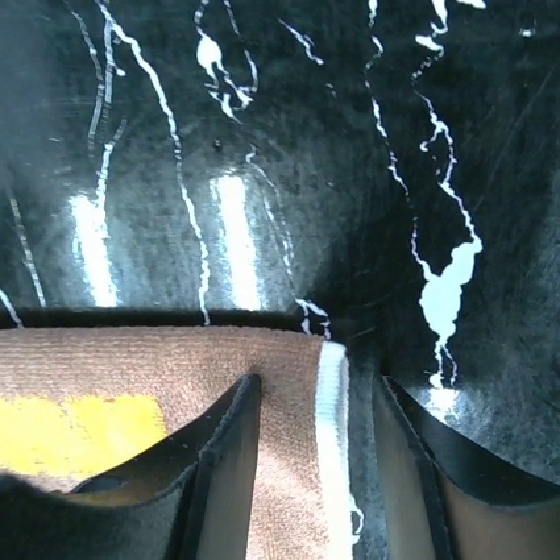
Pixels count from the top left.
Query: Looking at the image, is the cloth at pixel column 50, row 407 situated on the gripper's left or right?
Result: Left
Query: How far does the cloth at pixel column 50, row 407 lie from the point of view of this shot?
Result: 6.4 inches
